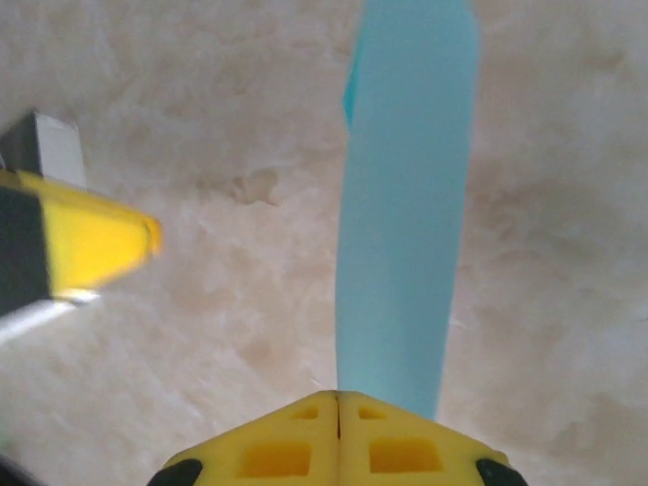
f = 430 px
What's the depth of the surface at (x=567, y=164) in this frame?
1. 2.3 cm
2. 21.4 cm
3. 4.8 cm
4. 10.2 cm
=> 2. 21.4 cm
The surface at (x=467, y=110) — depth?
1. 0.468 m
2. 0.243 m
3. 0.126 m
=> 2. 0.243 m
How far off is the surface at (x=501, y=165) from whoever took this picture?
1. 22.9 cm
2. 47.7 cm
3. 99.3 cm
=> 1. 22.9 cm
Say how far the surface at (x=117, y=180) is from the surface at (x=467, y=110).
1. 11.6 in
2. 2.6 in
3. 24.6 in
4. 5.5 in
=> 1. 11.6 in
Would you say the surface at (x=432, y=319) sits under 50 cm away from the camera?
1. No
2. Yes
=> 2. Yes
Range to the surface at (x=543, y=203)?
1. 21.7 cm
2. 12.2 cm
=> 1. 21.7 cm
